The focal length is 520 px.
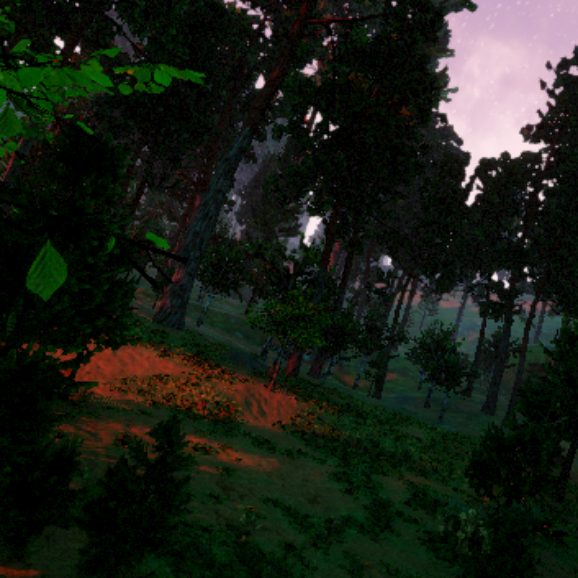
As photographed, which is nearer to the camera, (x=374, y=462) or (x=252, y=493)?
(x=252, y=493)

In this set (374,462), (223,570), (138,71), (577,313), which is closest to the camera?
(138,71)

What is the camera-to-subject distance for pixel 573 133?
4394 centimetres

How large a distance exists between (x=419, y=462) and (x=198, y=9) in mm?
37314

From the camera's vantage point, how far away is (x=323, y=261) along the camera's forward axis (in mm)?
35048

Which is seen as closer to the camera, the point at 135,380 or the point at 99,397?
the point at 99,397

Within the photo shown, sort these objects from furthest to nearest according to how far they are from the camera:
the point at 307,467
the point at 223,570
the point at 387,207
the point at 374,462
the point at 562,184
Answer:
the point at 387,207
the point at 562,184
the point at 374,462
the point at 307,467
the point at 223,570

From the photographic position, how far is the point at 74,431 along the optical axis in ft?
58.9

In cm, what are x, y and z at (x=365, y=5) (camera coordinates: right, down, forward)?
(1116, -4080, 7131)

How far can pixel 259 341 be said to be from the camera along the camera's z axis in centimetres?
5401

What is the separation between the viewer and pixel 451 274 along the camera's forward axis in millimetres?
49671

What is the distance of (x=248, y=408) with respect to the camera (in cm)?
2605

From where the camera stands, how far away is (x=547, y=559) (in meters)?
18.9

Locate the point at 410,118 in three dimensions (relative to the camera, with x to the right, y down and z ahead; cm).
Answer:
(940, -1312, 3842)

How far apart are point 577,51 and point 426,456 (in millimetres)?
44315

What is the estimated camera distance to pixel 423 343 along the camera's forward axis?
4818 centimetres

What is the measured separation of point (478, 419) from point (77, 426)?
35.2m

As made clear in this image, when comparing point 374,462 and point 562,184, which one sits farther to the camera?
point 562,184

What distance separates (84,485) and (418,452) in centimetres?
1718

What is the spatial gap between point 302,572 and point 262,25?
53710mm

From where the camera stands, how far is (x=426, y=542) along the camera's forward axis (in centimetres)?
1720

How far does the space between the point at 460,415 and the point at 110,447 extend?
1382 inches

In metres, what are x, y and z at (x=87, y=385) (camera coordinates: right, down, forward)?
(-2.54, 1.22, 7.41)
